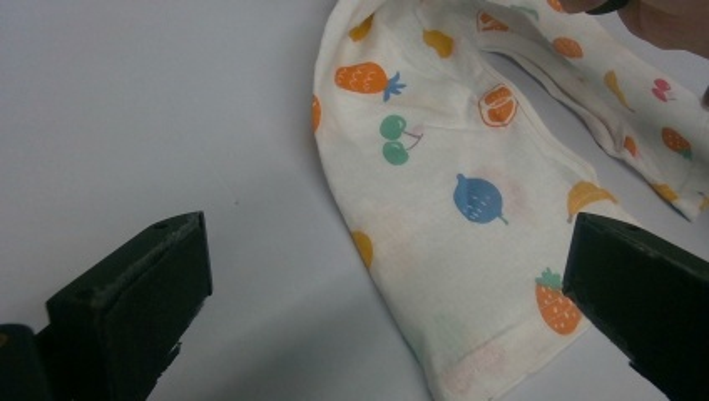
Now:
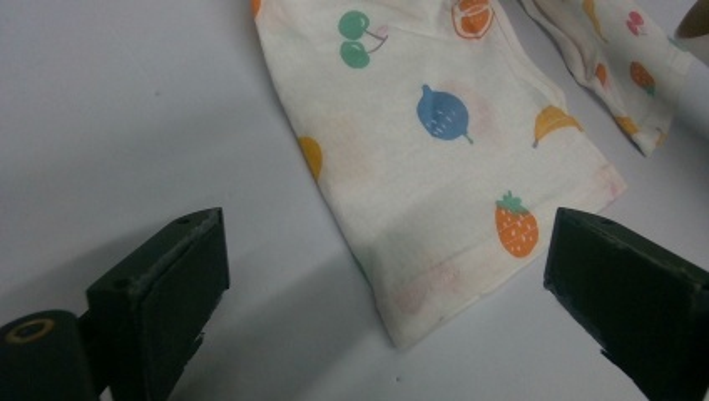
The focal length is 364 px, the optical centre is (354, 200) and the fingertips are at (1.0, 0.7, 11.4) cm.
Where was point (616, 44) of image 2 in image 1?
[643, 112]
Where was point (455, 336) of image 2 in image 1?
out of view
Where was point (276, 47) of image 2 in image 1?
[331, 155]
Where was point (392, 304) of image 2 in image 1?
[442, 385]
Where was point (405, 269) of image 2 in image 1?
[452, 350]
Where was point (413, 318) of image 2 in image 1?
[463, 398]
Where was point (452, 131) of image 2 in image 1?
[487, 214]
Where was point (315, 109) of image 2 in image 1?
[364, 206]
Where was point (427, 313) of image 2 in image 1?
[476, 393]
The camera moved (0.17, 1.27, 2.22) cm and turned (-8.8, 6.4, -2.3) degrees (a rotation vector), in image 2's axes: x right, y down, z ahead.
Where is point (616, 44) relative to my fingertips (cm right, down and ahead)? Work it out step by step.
In image 1: (643, 112)
Lens distortion: small, but there's too little parallax to triangulate reliably
Depth by eye ≈ 26.3 cm
Right of the camera ≈ 19.1 cm
Down from the camera ≈ -11.5 cm
Offset = (right, down, depth) - fingertips = (19.1, -11.5, 26.3) - (1.0, 0.7, 11.4) = (18.1, -12.2, 14.9) cm
Would the fingertips close on that exact spot? no
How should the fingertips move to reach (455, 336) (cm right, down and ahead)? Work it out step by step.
In image 1: out of view, so can't triangulate
Depth by eye ≈ 13.1 cm
Right of the camera = (x - centre x) * depth / focal length = (455 - 354) * 13.1 / 364 = 3.6 cm
Down from the camera = (y - centre y) * depth / focal length = (336 - 200) * 13.1 / 364 = 4.9 cm
Offset = (right, down, depth) - fingertips = (3.6, 4.9, 13.1) - (1.0, 0.7, 11.4) = (2.6, 4.2, 1.7) cm
Would the fingertips close on that exact spot? no
